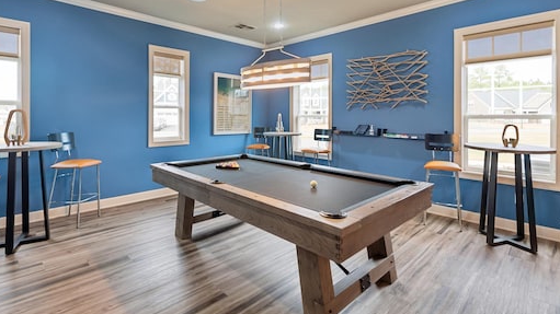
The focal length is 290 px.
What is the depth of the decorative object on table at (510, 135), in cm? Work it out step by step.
Edges: (511, 123), (511, 147)
True size ≈ 24.3 cm
Apparent size = 147 − 123 = 24 px
Depth = focal length × true size ÷ apparent size = 290 × 24.3 ÷ 24 = 293.6 cm
